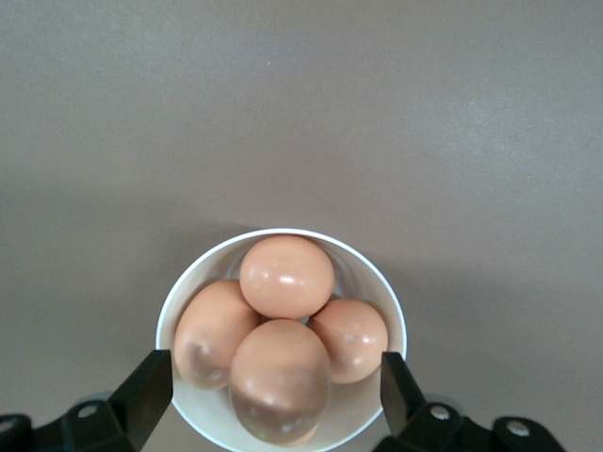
The camera is separated from the spot at pixel (44, 101) by 189 millimeters.
Measured from the camera, the spot at pixel (34, 401) is 217 millimeters away.
The scene depth at the spot at pixel (578, 162) is 208 millimeters.
